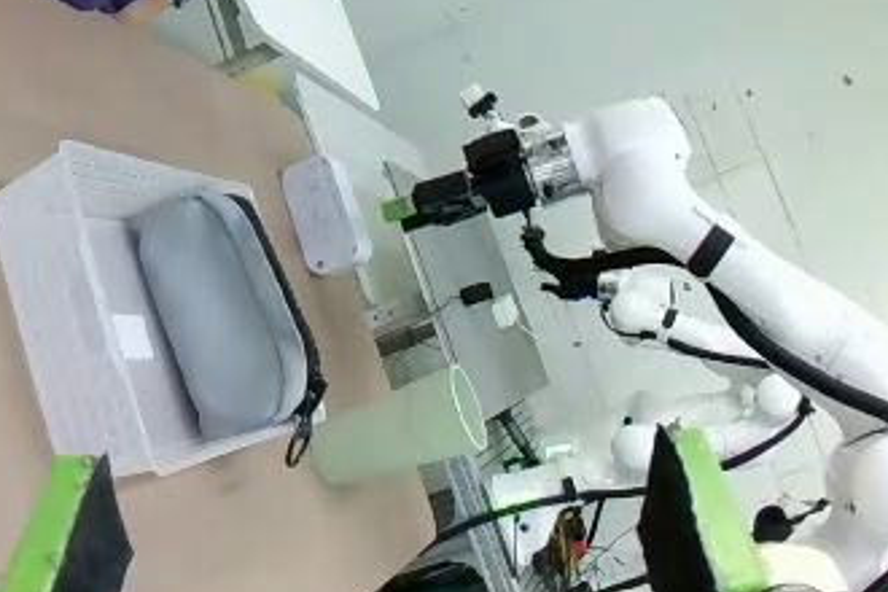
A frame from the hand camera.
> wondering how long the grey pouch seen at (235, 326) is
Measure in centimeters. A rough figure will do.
Around 18 centimeters long.
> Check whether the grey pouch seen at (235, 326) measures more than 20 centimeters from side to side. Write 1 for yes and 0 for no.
0
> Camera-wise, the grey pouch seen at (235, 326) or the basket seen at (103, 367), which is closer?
The basket.
